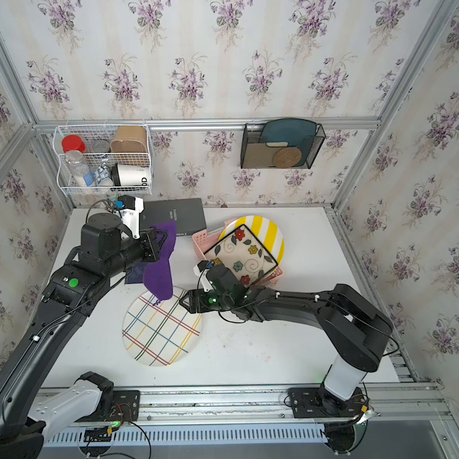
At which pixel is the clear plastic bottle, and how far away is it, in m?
(78, 169), 0.938 m
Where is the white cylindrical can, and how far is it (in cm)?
(123, 174), 95.0 cm
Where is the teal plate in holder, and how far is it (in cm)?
(299, 133), 96.1 cm
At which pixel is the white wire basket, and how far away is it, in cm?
(93, 160), 95.4 cm
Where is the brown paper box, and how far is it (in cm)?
(129, 139), 89.0 cm
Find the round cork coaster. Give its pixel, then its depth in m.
(285, 157), 0.992 m
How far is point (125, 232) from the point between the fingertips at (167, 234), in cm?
18.4
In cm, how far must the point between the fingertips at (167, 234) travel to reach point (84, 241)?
23.3
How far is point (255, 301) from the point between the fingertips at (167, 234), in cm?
25.5
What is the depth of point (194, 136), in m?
1.035
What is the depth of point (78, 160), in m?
0.864
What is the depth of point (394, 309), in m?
0.941
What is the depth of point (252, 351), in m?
0.845
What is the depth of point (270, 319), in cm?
62.9
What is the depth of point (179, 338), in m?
0.847
